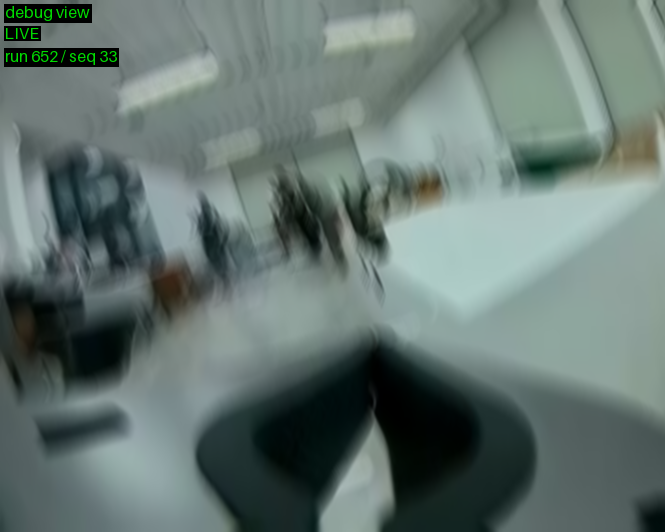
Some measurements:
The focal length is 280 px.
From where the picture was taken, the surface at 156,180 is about 17.9 ft away.
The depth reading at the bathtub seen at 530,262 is 1.3 ft.
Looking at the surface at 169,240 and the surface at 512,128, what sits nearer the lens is the surface at 512,128.
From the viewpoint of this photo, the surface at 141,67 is 8.0 ft away.
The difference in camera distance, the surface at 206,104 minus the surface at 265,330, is 4.8 ft.
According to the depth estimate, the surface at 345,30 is 8.0 ft from the camera.
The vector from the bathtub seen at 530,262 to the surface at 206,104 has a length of 16.0 ft.
